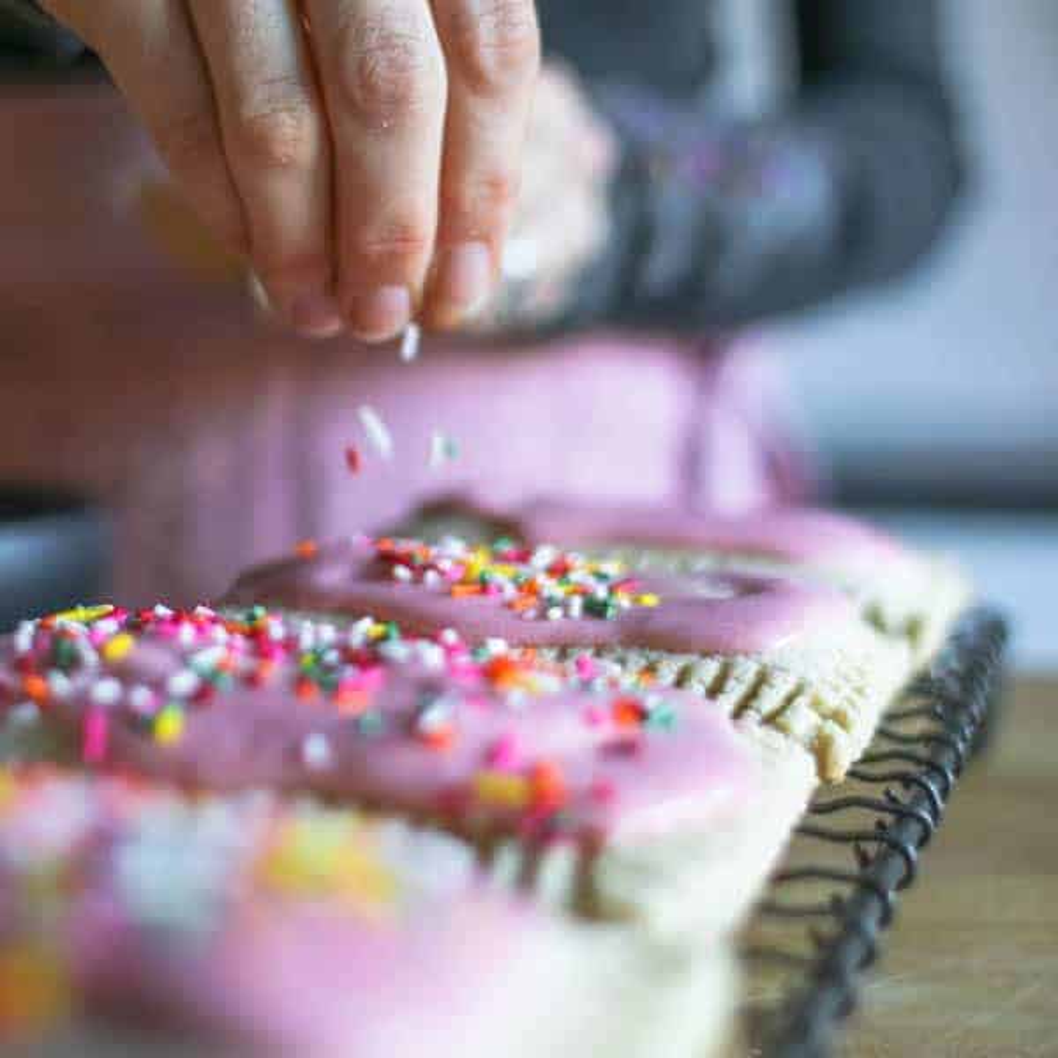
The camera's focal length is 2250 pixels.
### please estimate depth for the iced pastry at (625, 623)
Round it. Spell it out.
Forty centimetres

